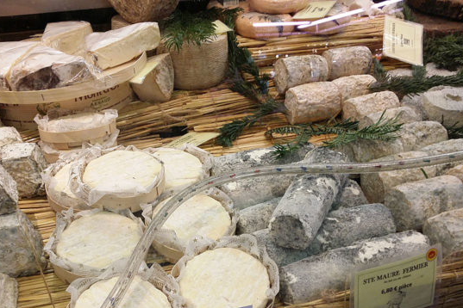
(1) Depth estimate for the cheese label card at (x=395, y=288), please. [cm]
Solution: About 69.0 cm.
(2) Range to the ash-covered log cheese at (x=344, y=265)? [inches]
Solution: Around 29.1 in.
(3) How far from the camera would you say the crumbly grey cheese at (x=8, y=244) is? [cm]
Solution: It's about 75.8 cm away.
